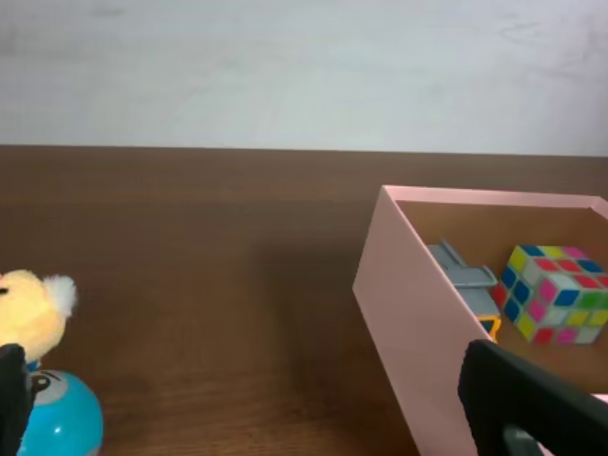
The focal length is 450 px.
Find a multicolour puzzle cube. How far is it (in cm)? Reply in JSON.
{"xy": [560, 296], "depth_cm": 33.3}
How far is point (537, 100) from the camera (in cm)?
70.5
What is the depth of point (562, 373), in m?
0.34
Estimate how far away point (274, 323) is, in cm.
35.6
